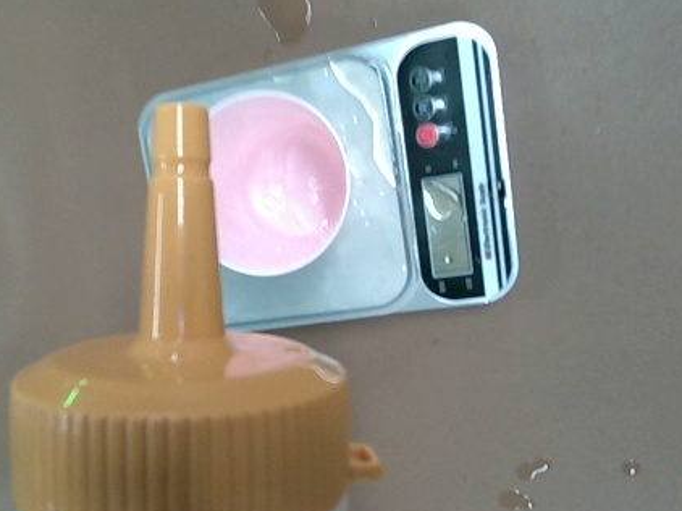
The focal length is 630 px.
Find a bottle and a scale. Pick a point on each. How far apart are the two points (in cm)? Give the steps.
Bottle: pixel (186, 460), depth: about 7.6 cm
Scale: pixel (419, 233), depth: about 34.7 cm
Gap across the image: about 11.6 cm
Depth gap = 34.7 - 7.6 = 27.1 cm
Total distance = sqrt(gap across the image^2 + depth gap^2) = sqrt(11.6^2 + 27.1^2) = 29.5 cm
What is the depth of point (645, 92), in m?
0.322
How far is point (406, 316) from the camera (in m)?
0.379
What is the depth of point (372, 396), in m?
0.395
